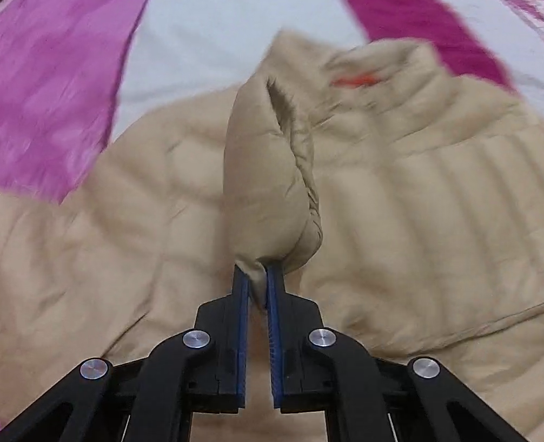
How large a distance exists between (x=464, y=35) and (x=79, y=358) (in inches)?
21.14

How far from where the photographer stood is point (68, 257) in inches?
7.31

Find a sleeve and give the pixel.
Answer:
(265, 174)

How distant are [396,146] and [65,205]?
25.6 centimetres

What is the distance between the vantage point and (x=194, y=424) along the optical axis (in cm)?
15.4

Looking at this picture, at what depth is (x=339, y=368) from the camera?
0.220 feet

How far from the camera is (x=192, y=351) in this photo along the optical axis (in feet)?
0.236

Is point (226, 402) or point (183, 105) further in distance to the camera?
point (183, 105)

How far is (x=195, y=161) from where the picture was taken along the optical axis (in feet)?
0.767

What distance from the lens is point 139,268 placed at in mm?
194

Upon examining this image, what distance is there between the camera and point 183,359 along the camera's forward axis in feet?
0.226

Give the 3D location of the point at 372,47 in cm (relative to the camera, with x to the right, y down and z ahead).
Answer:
(10.1, -16.7, 28.4)

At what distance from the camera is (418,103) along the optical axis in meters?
0.255

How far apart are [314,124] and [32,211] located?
223 millimetres

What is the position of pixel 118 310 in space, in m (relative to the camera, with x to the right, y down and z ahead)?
(-0.088, 0.053, 0.173)

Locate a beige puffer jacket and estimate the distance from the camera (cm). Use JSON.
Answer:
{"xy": [449, 206], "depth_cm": 20.4}

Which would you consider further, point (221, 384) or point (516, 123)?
point (516, 123)

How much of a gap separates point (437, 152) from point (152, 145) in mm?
213

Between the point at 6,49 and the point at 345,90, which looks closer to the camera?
the point at 345,90
